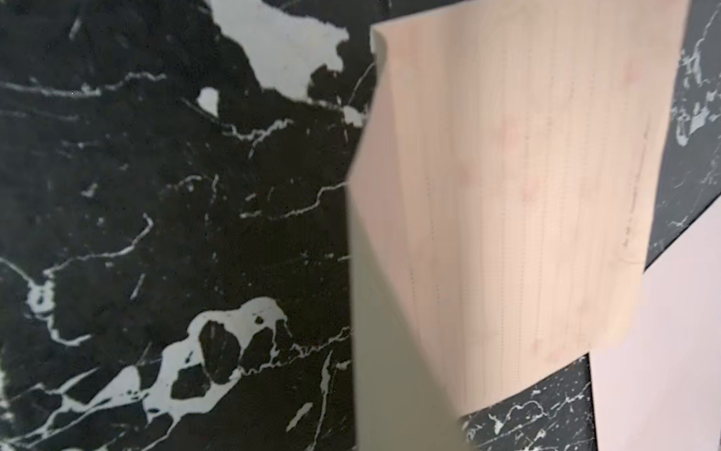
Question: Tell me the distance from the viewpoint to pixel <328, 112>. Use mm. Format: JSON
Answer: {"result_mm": 139}

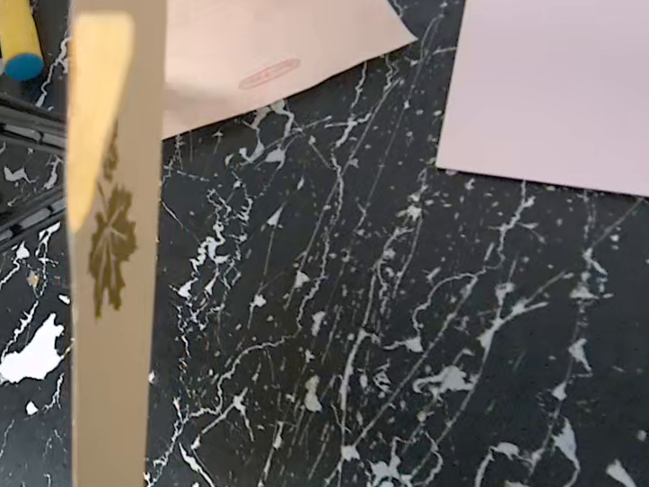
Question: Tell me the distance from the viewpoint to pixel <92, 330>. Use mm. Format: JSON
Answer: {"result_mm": 77}

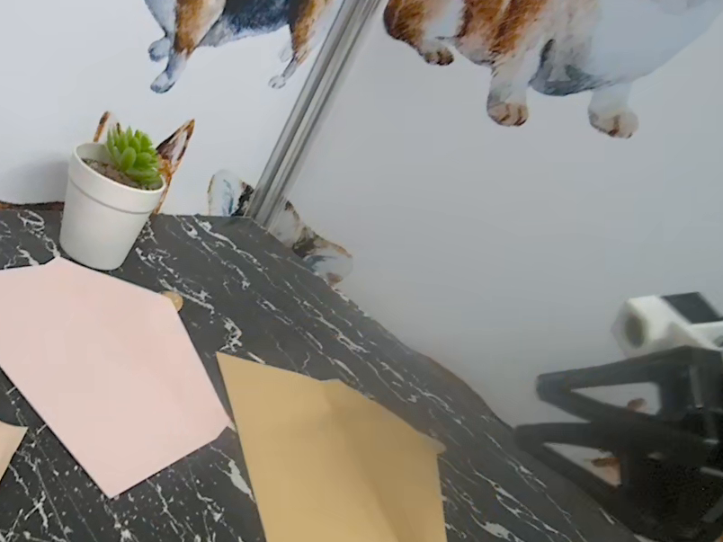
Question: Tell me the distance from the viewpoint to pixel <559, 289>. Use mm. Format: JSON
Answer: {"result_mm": 747}

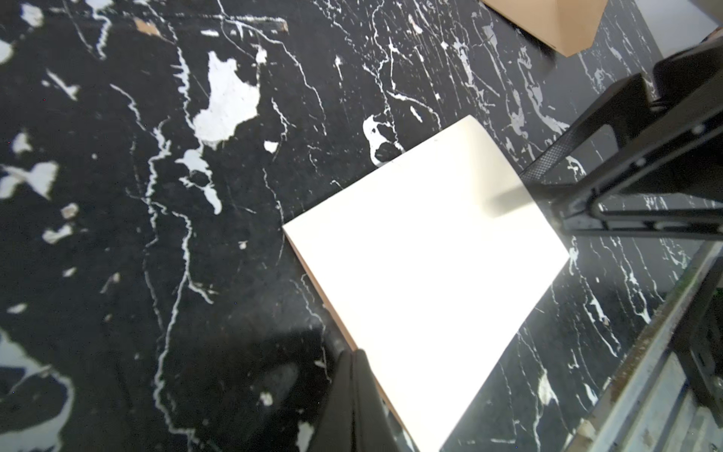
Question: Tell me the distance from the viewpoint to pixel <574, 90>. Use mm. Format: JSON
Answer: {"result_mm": 246}

